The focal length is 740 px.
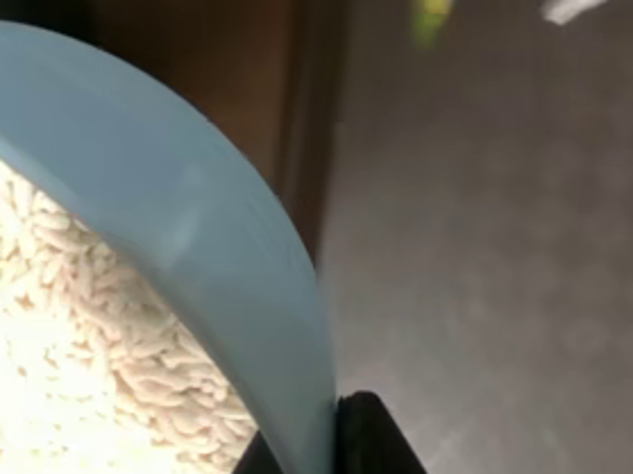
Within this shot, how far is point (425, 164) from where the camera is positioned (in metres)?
0.22

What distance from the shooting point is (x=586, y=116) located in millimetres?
215

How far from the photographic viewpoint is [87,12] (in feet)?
0.70

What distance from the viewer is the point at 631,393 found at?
0.774 feet

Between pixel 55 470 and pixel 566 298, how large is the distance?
162 mm

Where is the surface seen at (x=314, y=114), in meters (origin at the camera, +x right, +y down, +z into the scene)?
(-0.001, -0.037, 0.218)

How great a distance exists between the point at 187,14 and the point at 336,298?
0.10 metres

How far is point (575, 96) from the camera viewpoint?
214mm

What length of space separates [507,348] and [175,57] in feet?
0.45

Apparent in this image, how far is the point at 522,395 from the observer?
238 millimetres

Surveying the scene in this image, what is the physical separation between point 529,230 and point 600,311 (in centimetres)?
3.4

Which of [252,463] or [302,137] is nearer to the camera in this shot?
[252,463]

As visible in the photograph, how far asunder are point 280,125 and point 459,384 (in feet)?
0.33

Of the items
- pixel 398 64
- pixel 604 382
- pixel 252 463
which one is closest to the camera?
pixel 252 463

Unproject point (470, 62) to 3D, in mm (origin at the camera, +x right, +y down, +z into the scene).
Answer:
(45, -52, 213)

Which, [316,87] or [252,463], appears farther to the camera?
[316,87]

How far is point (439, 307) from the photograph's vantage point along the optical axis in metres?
0.23

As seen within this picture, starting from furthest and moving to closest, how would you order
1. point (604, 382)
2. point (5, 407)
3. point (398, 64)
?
point (604, 382) → point (398, 64) → point (5, 407)

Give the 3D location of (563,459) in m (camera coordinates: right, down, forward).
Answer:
(0.079, 0.071, 0.242)

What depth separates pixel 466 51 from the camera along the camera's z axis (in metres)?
0.21

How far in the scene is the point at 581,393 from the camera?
237 millimetres

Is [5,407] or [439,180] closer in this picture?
[5,407]

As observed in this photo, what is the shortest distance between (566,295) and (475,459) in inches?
2.40
